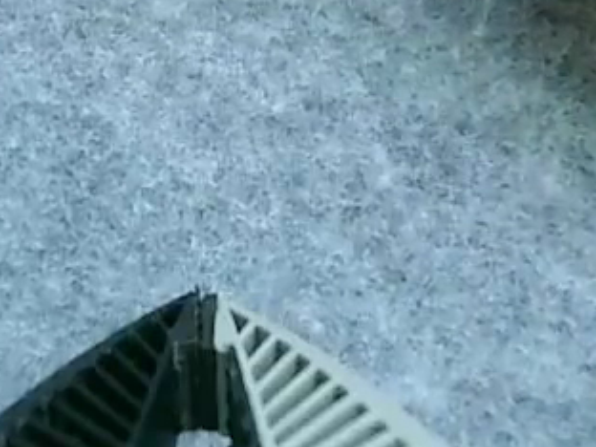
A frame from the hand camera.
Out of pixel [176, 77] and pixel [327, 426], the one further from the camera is pixel [176, 77].
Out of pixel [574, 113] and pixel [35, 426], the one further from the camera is pixel [574, 113].
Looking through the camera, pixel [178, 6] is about 0.137 m away.
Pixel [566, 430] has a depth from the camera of 0.144 m.
